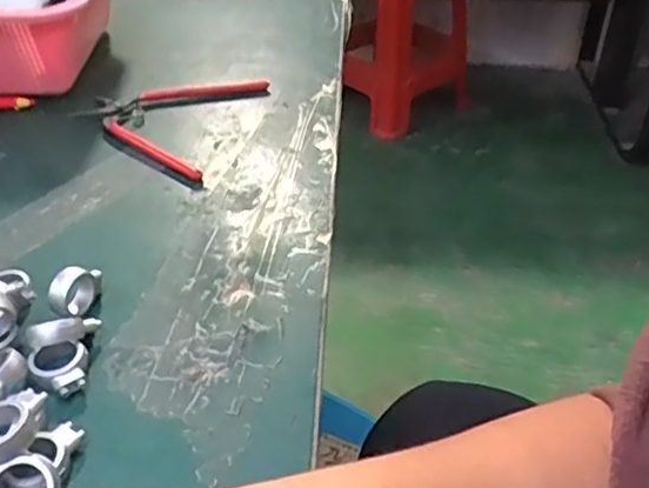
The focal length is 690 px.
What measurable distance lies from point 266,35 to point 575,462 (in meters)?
0.488

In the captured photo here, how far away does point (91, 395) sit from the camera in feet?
1.038

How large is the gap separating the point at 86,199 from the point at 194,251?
0.095 meters

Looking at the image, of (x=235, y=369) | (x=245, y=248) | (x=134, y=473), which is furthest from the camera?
(x=245, y=248)

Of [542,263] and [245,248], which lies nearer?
[245,248]

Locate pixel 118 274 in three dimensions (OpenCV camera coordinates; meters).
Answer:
(-0.114, 0.017, 0.381)

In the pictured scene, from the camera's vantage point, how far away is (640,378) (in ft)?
0.898

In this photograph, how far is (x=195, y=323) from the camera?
35.1 cm

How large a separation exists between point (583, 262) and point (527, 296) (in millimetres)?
200

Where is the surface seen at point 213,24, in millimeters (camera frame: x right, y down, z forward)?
(-106, -210, 658)

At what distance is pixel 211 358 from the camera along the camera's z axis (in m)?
0.332

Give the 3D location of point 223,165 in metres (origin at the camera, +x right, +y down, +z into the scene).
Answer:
(-0.068, -0.054, 0.467)

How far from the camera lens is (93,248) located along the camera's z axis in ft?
1.309

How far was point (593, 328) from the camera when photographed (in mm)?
1289

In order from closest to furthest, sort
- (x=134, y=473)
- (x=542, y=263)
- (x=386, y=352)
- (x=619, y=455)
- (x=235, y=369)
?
(x=619, y=455), (x=134, y=473), (x=235, y=369), (x=386, y=352), (x=542, y=263)

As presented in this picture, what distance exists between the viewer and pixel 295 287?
0.371 meters

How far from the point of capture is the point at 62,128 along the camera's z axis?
1.688 feet

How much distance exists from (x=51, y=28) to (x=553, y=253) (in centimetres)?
126.1

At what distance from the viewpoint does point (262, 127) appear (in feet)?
1.653

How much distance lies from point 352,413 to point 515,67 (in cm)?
186.3

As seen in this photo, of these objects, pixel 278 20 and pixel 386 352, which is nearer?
pixel 278 20

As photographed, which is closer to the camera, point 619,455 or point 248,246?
point 619,455

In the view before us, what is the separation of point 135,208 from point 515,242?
49.36 inches
